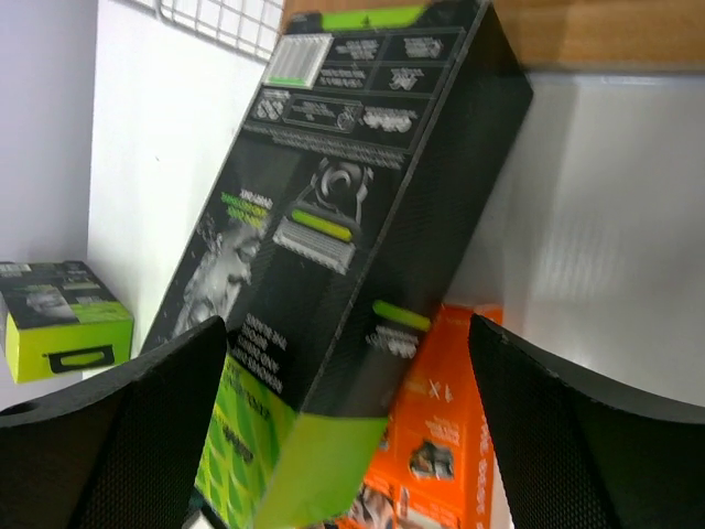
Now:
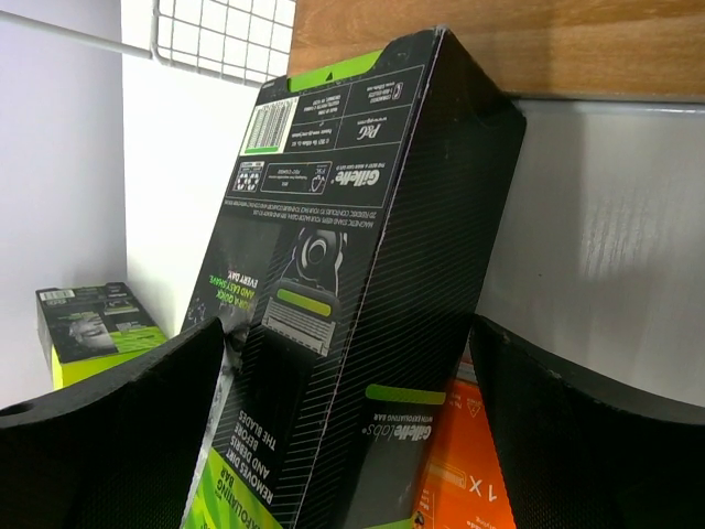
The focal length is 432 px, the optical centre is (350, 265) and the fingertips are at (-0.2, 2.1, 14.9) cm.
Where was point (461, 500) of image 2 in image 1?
[422, 404]
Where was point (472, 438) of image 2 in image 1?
[441, 350]
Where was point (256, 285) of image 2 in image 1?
[269, 205]
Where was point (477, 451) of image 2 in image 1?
[443, 361]
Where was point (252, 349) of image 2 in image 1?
[262, 263]
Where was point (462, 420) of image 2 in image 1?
[436, 337]
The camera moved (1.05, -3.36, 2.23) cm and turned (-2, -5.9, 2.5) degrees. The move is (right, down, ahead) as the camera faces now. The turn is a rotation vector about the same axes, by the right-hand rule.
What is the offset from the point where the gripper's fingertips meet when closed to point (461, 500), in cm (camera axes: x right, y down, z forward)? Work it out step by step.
Match in image 1: (422, 404)
Lens distortion: small
With the camera's turn undone = (422, 404) rotated by (2, 5.9, -2.5) degrees = (473, 386)
Parallax in y = 386 - 500 = -114 px
Pixels from centre = 386 - 265 = 121 px
Depth = (focal length * move down - pixels from centre * move ahead) / parallax = (432 * (-3.36) - 121 * 2.23) / (-114) = (-1451.52 - 269.83) / (-114) = -1721.35 / (-114) = 15.1 cm
Right of the camera = (x - centre x) * depth / focal length = (461 - 350) * 15.1 / 432 = 3.9 cm
Down from the camera = (y - centre y) * depth / focal length = (500 - 265) * 15.1 / 432 = 8.2 cm
From the fingertips = (right, down, depth) - fingertips = (3.9, 8.2, 15.1) - (-0.2, 2.1, 14.9) = (4.1, 6.1, 0.2) cm
Between the fingers? no
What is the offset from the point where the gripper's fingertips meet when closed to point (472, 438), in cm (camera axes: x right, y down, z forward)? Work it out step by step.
Match in image 1: (441, 350)
Lens distortion: small
With the camera's turn undone = (441, 350) rotated by (2, 5.9, -2.5) degrees = (491, 331)
Parallax in y = 331 - 438 = -107 px
Pixels from centre = 331 - 265 = 66 px
Depth = (focal length * move down - pixels from centre * move ahead) / parallax = (432 * (-3.36) - 66 * 2.23) / (-107) = (-1451.52 - 147.18) / (-107) = -1598.7 / (-107) = 14.9 cm
Right of the camera = (x - centre x) * depth / focal length = (472 - 350) * 14.9 / 432 = 4.2 cm
Down from the camera = (y - centre y) * depth / focal length = (438 - 265) * 14.9 / 432 = 6.0 cm
From the fingertips = (right, down, depth) - fingertips = (4.2, 6.0, 14.9) - (-0.2, 2.1, 14.9) = (4.4, 3.9, 0.0) cm
Between the fingers? no
